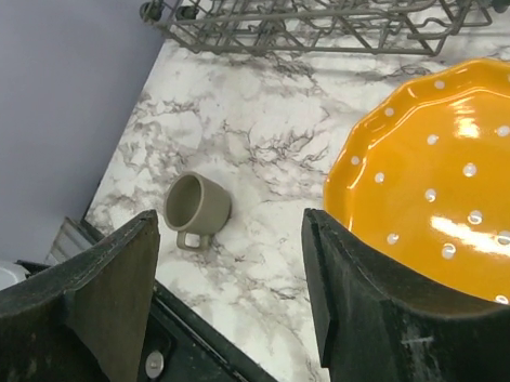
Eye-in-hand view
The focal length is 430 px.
Is the grey-olive mug more than 4 cm wide? Reply YES or NO.
YES

Moving the grey-olive mug toward the orange dotted plate at pixel <463, 178>: is that a move to the left or to the right in this view?
Right

which direction in depth does the grey-olive mug travel to get to the orange dotted plate at pixel <463, 178>: farther from the camera or closer to it?
Closer

